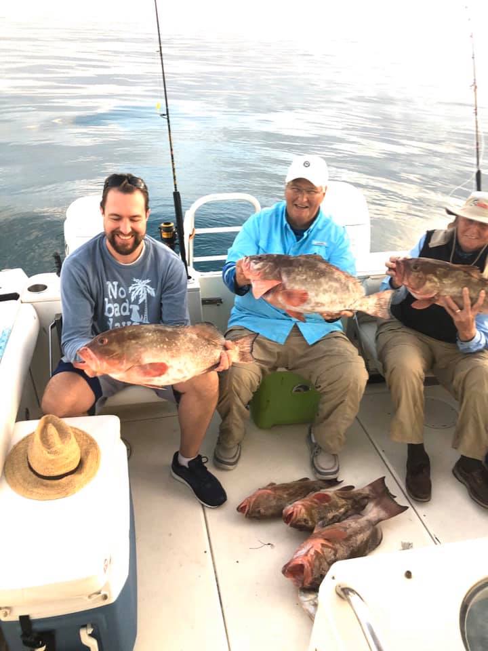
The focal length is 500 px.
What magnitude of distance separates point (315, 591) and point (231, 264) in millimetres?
1509

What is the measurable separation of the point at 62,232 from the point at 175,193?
560cm

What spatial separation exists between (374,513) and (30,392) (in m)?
1.85

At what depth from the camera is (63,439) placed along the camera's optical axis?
5.43 ft

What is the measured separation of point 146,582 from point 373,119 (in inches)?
585

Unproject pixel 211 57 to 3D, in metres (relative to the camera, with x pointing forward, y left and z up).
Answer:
(20.28, 1.32, 10.77)

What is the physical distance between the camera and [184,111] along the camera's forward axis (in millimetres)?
13695

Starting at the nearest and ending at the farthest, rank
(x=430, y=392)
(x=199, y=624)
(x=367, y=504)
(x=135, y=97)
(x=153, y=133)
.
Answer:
(x=199, y=624) < (x=367, y=504) < (x=430, y=392) < (x=153, y=133) < (x=135, y=97)

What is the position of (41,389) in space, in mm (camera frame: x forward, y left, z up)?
(2787, 1117, -354)

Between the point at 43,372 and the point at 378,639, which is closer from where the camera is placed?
the point at 378,639

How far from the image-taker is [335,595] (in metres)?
1.19

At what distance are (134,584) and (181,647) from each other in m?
0.31

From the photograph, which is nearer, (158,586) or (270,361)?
(158,586)

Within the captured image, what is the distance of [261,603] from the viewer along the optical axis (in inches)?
78.5

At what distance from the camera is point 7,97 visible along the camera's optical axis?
47.8 ft

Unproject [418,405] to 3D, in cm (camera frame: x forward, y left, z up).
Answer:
(251, -87, -40)

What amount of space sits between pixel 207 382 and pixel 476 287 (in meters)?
1.29

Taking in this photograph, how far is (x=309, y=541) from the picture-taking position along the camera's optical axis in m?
2.07

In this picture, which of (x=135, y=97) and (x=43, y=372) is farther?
(x=135, y=97)

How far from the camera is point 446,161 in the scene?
11.9 metres

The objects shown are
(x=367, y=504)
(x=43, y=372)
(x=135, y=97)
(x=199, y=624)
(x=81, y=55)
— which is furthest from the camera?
(x=81, y=55)

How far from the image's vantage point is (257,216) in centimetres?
270

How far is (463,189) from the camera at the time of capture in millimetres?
10719
